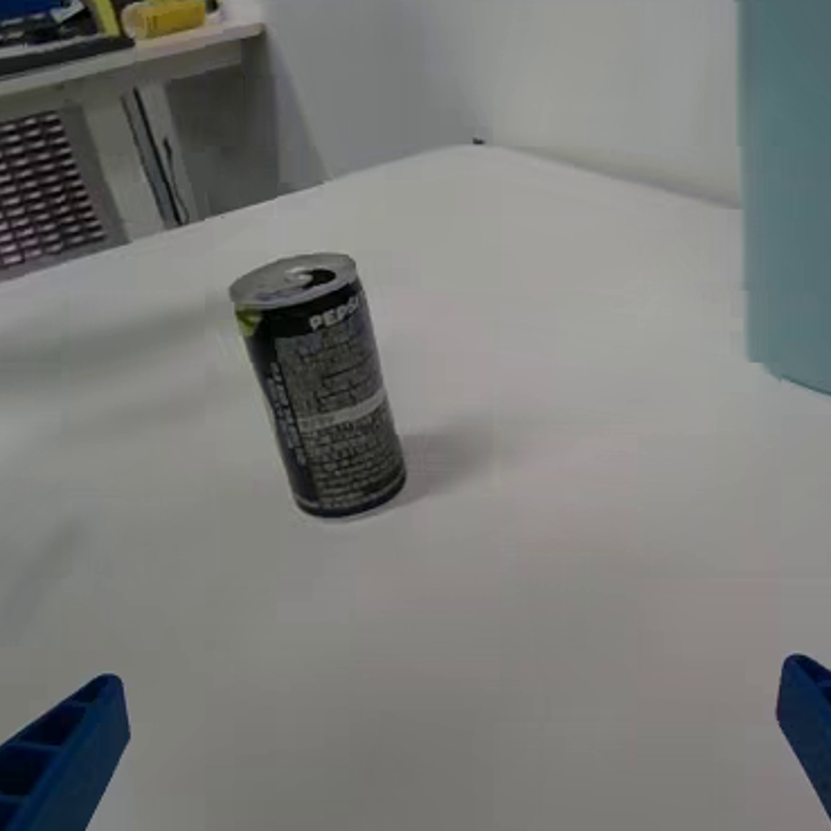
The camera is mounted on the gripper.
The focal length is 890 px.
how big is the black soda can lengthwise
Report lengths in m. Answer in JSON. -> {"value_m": 0.112}
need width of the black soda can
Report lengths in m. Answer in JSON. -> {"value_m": 0.048}
